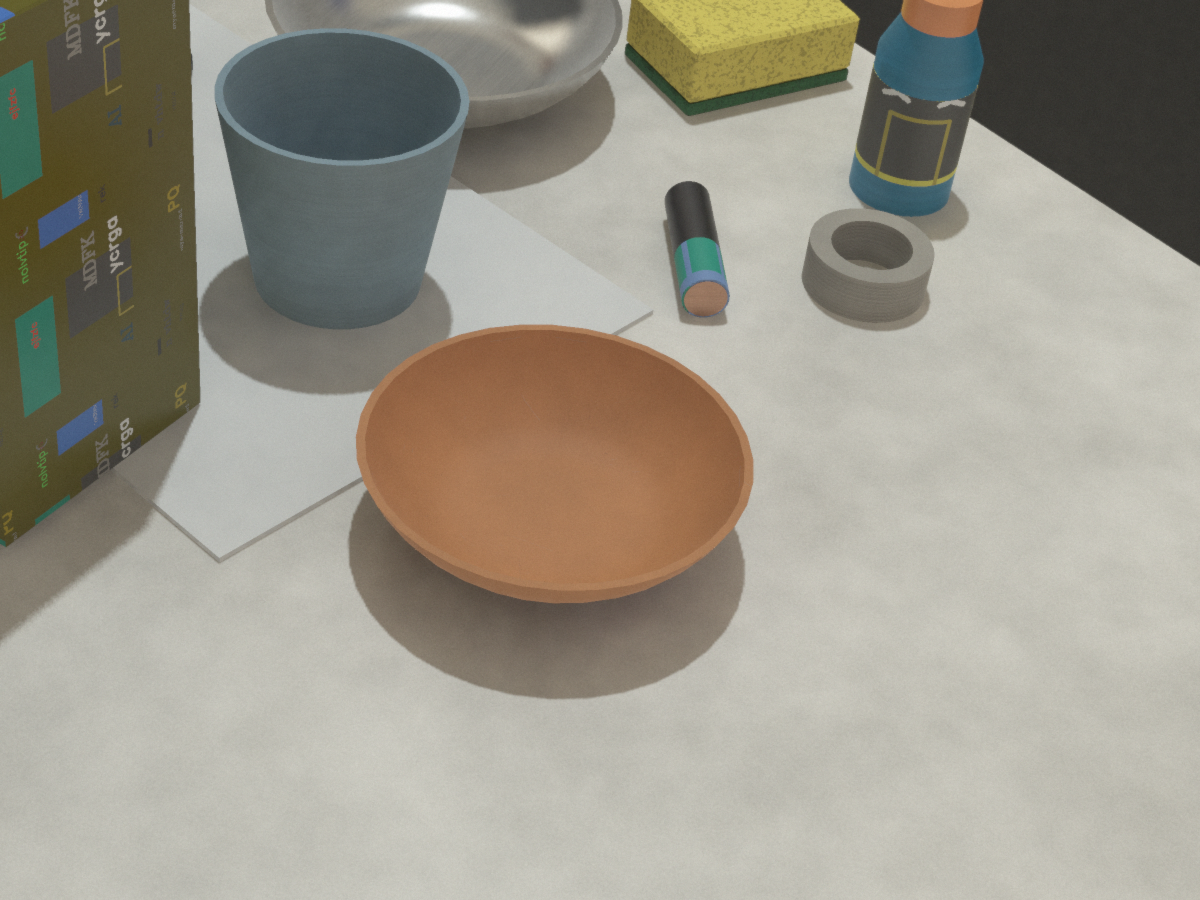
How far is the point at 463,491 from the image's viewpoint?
705mm

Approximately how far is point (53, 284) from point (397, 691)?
0.160 m

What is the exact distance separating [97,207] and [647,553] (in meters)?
0.206

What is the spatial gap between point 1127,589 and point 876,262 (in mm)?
188

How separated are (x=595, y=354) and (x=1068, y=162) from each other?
170.4cm

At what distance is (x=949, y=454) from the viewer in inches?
29.72

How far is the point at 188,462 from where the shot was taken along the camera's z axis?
708 millimetres

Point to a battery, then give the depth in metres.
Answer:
[696, 249], 0.802 metres

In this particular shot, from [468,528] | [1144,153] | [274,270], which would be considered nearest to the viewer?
[468,528]

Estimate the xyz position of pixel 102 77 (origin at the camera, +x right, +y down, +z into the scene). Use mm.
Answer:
(-143, -107, 608)

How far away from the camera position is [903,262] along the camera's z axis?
0.827 m

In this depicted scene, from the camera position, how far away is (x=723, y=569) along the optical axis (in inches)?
27.51

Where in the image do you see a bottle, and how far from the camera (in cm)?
(918, 107), 83.2 cm

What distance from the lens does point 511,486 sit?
70.9 cm

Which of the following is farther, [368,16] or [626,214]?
[368,16]

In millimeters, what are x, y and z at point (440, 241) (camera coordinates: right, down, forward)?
(-62, -81, 816)

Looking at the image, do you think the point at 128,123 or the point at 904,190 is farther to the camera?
the point at 904,190

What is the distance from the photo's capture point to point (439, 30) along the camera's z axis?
0.926 meters

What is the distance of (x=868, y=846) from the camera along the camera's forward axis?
61.8 cm
